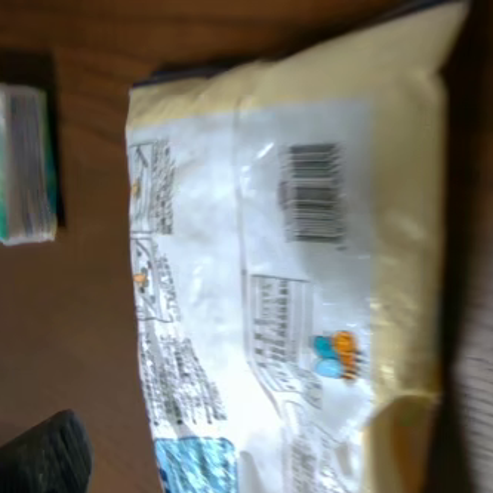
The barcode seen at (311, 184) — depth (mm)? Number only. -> 125
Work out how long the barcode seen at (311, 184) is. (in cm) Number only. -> 2.5
